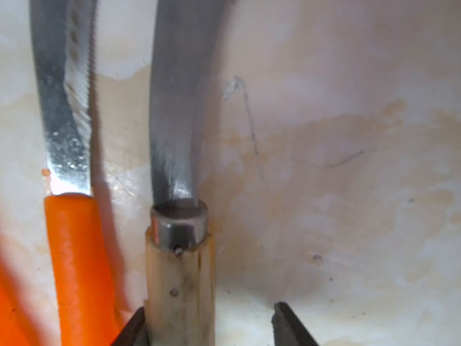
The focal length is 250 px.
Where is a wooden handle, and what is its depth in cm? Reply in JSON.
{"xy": [181, 275], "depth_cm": 7.1}
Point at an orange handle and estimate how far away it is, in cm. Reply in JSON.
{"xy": [90, 326], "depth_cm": 9.0}
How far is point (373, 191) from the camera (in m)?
0.083
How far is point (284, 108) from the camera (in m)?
0.074
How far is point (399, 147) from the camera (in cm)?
7.9
